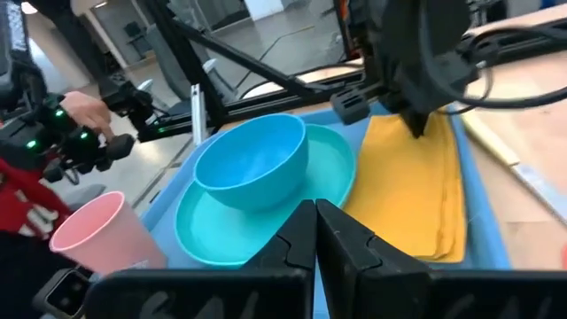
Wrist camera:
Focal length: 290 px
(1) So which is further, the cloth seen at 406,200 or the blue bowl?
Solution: the blue bowl
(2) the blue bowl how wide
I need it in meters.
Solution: about 0.124 metres
